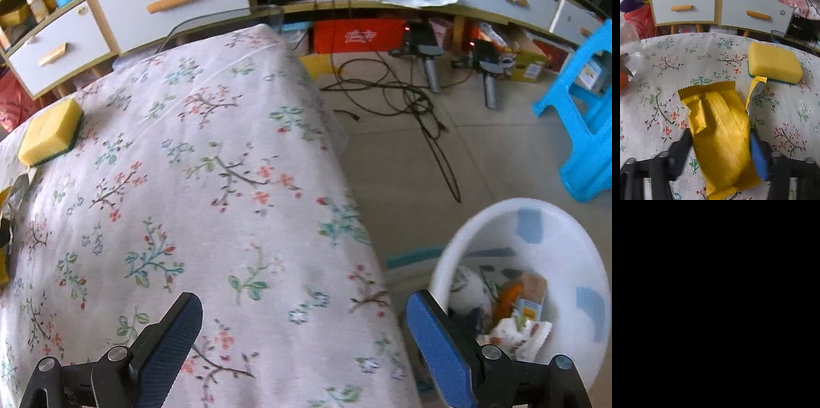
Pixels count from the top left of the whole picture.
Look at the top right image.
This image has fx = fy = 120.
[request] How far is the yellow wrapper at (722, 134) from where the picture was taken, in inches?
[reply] 4.2 in.
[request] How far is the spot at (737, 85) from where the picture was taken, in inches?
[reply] 6.4 in.
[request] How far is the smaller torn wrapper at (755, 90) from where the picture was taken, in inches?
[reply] 5.6 in.
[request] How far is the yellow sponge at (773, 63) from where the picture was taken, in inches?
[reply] 6.1 in.
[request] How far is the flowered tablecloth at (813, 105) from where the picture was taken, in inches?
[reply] 6.1 in.
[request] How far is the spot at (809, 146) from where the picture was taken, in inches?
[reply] 4.7 in.
